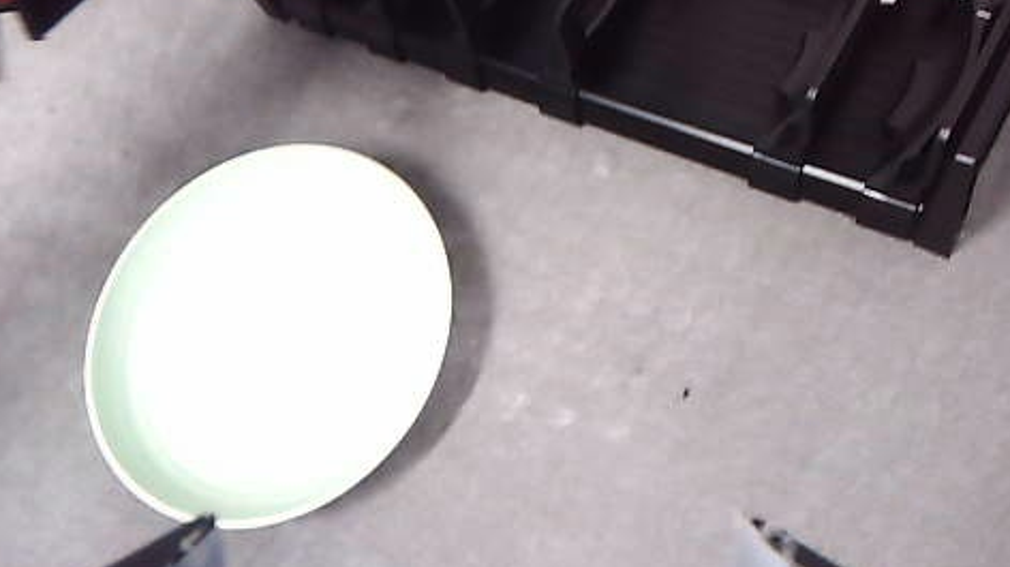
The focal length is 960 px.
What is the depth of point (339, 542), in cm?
45.1
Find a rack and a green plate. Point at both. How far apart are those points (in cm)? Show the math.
Rack: at (715, 26), depth ≈ 46.9 cm
Green plate: at (270, 332), depth ≈ 50.0 cm
Offset across the image ≈ 26.8 cm
Depth offset = 50.0 − 46.9 = 3.1 cm
Distance = √(offset across the image² + depth offset²) = √(26.8² + 3.1²) = 27.0 cm
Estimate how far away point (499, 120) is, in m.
0.50
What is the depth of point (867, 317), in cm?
41.0
